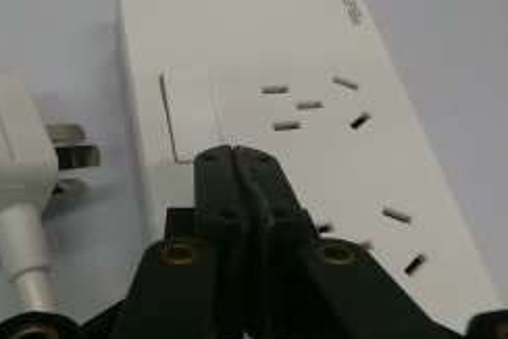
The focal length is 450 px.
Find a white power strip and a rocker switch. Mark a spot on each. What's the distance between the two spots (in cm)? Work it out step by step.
White power strip: pixel (340, 142), depth ≈ 12.9 cm
Rocker switch: pixel (192, 115), depth ≈ 12.6 cm
Offset in the image plane ≈ 4.3 cm
Depth offset = 12.9 − 12.6 = 0.3 cm
Straight-line distance = √(offset in the image plane² + depth offset²) = √(4.3² + 0.3²) = 4.3 cm
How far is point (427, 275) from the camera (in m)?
0.11
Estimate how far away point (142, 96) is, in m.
0.13
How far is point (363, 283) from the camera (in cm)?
6.7
